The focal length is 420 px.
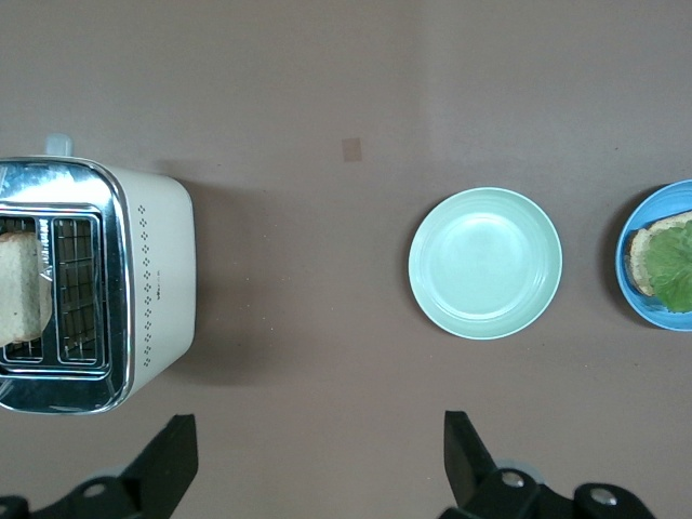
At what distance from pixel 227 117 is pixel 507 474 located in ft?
1.781

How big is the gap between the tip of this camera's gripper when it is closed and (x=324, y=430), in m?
0.464

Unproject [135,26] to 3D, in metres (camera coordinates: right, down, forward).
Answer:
(-0.276, -0.307, 0.536)

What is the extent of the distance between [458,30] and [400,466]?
1.955 ft

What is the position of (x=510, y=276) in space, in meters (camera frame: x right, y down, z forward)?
(0.216, 0.016, 0.558)

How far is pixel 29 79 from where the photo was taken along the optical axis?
1.787 feet

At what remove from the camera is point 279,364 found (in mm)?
584

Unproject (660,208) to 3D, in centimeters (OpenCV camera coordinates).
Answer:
(40.7, -7.3, 54.4)

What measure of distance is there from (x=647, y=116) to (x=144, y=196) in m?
0.619

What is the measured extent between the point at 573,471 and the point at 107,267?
0.654 meters

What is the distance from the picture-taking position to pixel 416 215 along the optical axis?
0.558 metres

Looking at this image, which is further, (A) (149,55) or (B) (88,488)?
(A) (149,55)

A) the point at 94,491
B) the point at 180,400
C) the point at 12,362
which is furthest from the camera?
the point at 180,400

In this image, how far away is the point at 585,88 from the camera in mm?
537

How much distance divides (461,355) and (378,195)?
247mm

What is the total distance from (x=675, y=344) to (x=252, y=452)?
0.610 meters

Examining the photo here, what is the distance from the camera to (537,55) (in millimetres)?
533

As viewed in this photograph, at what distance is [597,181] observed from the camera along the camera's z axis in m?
0.550

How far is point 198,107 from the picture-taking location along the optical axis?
0.546 metres

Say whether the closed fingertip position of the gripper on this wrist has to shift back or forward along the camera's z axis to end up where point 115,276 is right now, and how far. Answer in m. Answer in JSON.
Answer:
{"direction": "forward", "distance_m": 0.224}

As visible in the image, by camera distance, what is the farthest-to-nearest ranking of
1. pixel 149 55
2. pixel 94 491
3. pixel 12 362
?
pixel 149 55 > pixel 12 362 > pixel 94 491

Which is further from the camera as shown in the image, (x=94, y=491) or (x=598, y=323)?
(x=598, y=323)

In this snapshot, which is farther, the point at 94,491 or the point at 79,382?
the point at 79,382

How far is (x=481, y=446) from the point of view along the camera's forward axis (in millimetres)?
124

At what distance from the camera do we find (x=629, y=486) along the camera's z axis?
0.596 metres

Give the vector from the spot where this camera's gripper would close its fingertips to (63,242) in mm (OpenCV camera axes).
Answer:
(-260, -83, 228)

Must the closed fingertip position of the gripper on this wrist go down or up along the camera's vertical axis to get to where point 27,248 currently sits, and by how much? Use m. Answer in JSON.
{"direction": "up", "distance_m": 0.077}
